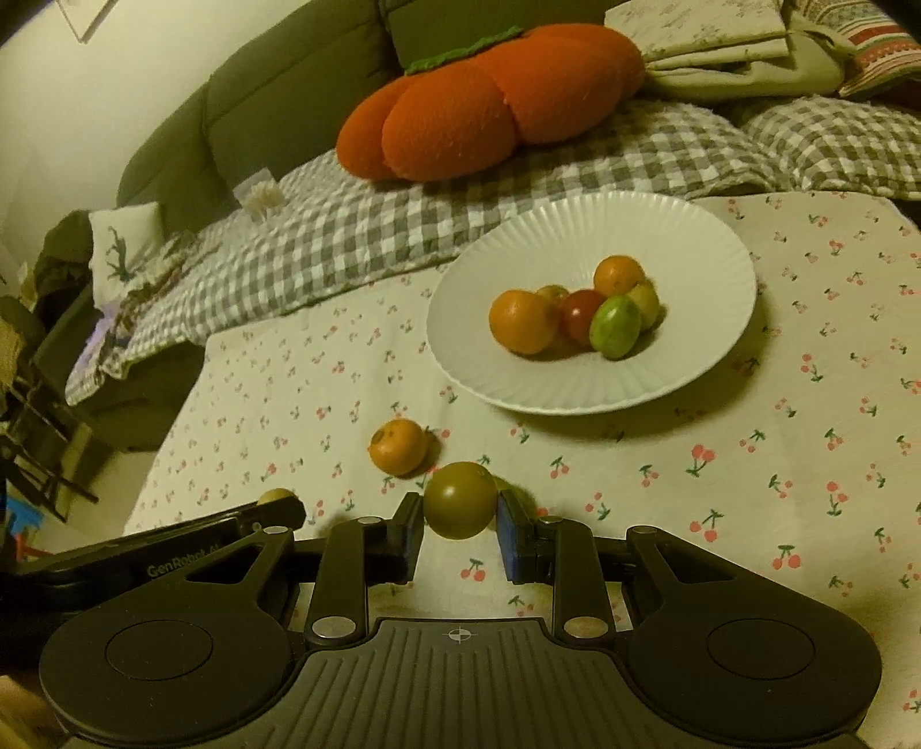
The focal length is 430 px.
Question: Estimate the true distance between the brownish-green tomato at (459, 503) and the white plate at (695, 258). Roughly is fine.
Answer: 224 mm.

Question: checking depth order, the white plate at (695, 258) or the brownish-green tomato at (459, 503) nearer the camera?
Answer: The brownish-green tomato.

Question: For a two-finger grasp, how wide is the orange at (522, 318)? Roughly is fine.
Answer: 40 mm.

